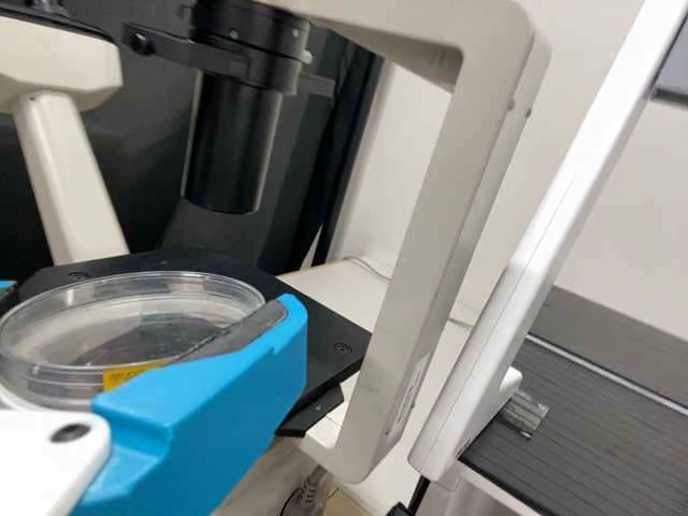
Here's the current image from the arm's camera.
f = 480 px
Is the spot at pixel (475, 478) more than 0.64 m from where the picture was taken? Write 1 for yes and 0 for no.
0
What distance separates the spot at pixel (415, 290) from the camera?
0.223 m
I need the actual distance from the spot at pixel (418, 227) to the spot at pixel (444, 260), not the on-screen one.
0.019 m
